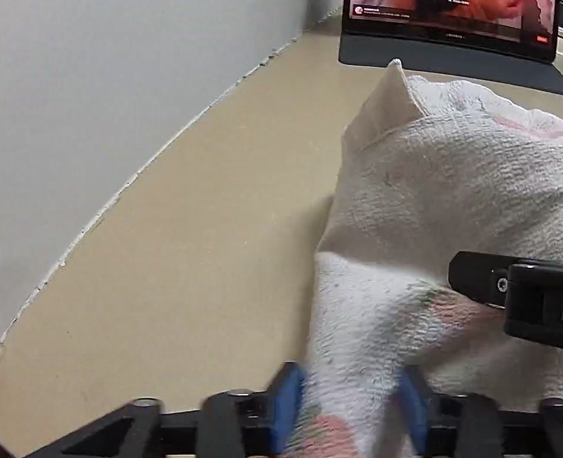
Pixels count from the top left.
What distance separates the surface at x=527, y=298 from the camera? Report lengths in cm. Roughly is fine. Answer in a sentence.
In camera coordinates, the surface at x=527, y=298 has a depth of 9 cm.

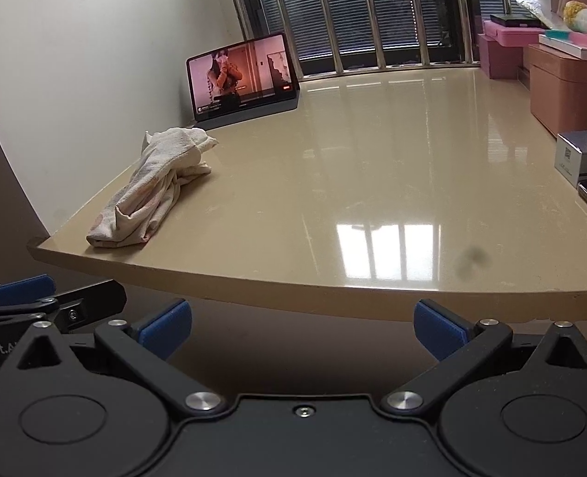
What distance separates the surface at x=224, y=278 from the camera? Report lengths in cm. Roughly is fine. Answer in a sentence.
In camera coordinates, the surface at x=224, y=278 has a depth of 35 cm.

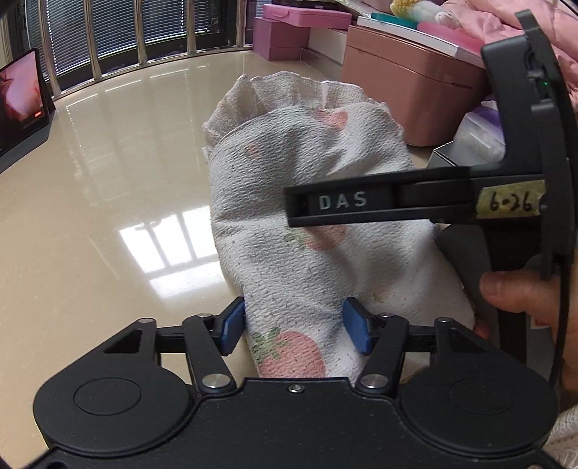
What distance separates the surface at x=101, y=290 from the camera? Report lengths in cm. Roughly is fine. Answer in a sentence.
In camera coordinates, the surface at x=101, y=290 has a depth of 16 cm.

